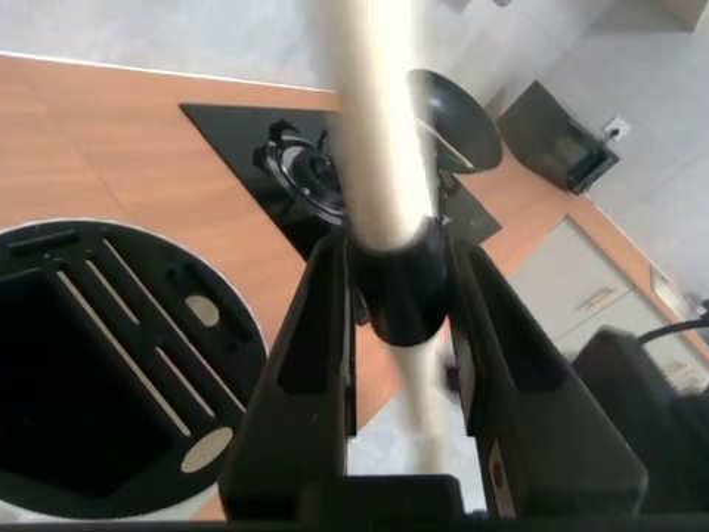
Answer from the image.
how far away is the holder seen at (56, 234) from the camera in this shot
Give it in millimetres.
214 millimetres
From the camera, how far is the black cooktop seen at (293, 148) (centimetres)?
65.2 centimetres
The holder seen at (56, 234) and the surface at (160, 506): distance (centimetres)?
12.5 centimetres
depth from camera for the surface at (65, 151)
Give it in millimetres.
454 millimetres
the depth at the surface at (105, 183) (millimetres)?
459 millimetres
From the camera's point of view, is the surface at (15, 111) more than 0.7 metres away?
Nope
